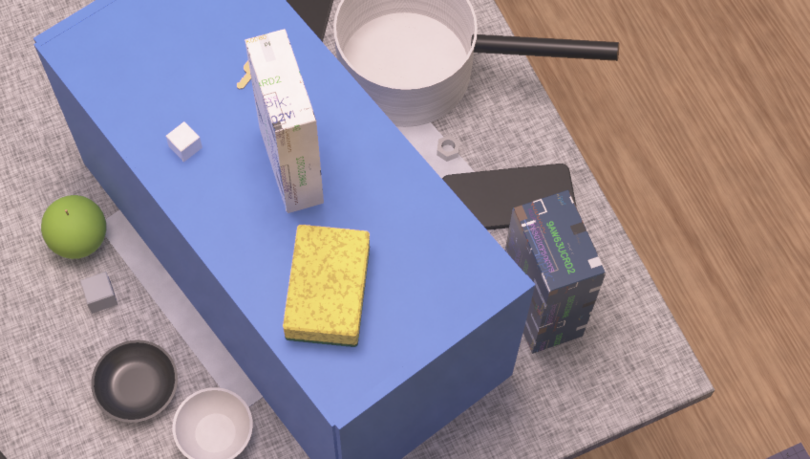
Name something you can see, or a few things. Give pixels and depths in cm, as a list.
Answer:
- box (555, 269): 145.2 cm

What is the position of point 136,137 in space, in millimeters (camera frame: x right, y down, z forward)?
(-269, -92, 1420)

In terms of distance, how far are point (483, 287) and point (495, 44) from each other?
0.414m

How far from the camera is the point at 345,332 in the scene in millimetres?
1302

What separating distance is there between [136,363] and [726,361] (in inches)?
50.71

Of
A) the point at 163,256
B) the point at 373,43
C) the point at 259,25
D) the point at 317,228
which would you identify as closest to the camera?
the point at 317,228

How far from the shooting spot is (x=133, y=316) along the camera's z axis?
1627mm

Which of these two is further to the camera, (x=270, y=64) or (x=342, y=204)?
(x=342, y=204)

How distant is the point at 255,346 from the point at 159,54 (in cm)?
31.8

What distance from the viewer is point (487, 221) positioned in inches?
65.83

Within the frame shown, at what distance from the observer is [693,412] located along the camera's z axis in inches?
98.41

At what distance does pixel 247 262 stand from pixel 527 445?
409mm

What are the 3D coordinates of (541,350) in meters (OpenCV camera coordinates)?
(0.155, 0.137, 1.615)

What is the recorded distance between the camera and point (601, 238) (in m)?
1.676

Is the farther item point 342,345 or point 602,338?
point 602,338

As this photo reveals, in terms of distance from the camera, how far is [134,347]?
5.242 ft

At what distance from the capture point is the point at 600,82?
9.103 ft

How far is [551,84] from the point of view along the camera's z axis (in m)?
2.771
